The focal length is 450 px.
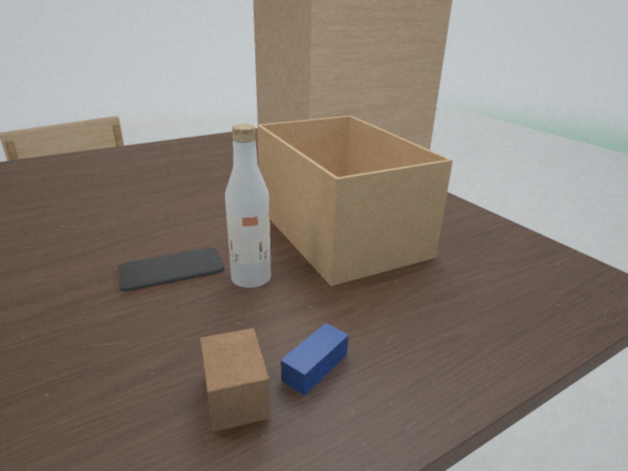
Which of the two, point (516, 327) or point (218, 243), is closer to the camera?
point (516, 327)

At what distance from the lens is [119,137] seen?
185.0 cm

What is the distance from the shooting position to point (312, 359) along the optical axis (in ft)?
1.616

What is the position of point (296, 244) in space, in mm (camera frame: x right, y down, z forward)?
(-30, 15, 768)

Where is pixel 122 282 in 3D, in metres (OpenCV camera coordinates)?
(-0.279, 0.069, 0.653)

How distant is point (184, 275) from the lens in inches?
26.57

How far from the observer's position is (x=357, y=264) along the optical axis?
678 mm

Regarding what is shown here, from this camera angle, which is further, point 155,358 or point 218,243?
point 218,243

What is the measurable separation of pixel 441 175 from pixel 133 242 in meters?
0.524

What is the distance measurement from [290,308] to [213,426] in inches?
8.29

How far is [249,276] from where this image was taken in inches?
25.81

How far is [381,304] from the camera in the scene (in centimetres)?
63.6

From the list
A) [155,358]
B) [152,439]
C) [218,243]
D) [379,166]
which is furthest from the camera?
[379,166]

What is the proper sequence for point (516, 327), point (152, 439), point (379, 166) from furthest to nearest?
point (379, 166)
point (516, 327)
point (152, 439)

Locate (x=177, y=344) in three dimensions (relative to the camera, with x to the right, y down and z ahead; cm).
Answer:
(-16.9, 13.4, 55.5)

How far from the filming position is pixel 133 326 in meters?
0.581

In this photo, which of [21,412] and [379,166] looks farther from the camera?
[379,166]

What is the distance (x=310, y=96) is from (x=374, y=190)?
148.1 cm

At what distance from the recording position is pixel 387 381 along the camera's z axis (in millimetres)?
509

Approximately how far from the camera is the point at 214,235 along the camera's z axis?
806 millimetres

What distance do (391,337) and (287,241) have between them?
0.288 m

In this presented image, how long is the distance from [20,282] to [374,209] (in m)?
0.530

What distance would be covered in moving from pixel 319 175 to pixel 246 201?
0.112 metres
